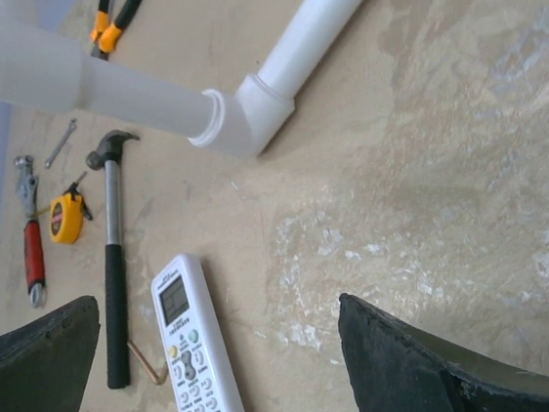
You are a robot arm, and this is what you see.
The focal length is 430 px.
<question>Which way, and how far, should the hand shift sideways to be centered on the hammer (m)?</question>
<answer>left: 0.112 metres</answer>
<question>Determine how far the end effector tips are from the remote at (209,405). Give it in m.</question>
<answer>~0.124 metres</answer>
<question>How far does the hand need to go straight ahead to be even with the hammer (m)?</question>
<answer>~0.259 metres</answer>
